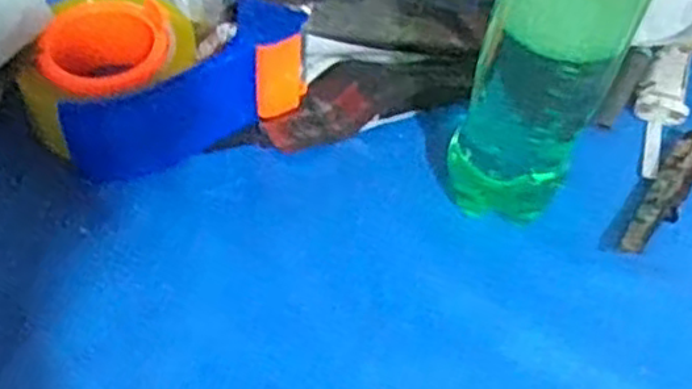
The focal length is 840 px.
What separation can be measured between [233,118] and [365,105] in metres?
0.081

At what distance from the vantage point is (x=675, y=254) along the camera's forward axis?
18.73 inches

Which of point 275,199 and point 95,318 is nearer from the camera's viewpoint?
point 95,318

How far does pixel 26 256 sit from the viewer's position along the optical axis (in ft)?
1.412

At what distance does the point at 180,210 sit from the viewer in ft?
1.534

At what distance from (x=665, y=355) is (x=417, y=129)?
183 millimetres

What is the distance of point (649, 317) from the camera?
44.3 centimetres

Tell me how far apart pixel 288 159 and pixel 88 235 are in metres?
0.125

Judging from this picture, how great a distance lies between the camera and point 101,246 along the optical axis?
44.4 centimetres

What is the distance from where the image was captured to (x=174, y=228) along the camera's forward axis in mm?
459

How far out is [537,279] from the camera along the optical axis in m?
0.462

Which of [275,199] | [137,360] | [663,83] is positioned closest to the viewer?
[137,360]

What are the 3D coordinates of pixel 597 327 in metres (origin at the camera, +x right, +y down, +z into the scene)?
(0.125, 0.067, 0.435)

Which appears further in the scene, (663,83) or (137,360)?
(663,83)

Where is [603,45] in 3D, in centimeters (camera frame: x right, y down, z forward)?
(10.8, -6.3, 37.7)

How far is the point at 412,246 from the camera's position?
46.9 cm

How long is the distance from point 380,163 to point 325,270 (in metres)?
0.081

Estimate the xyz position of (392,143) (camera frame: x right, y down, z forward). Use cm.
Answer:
(2.6, -3.0, 50.6)

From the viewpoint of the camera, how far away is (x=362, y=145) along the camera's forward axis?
0.504 meters

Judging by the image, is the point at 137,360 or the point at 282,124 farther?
the point at 282,124

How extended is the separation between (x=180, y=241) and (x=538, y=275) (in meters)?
0.195

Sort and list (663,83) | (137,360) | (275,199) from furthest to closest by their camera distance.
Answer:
1. (663,83)
2. (275,199)
3. (137,360)

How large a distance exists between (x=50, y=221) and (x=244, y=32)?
150mm
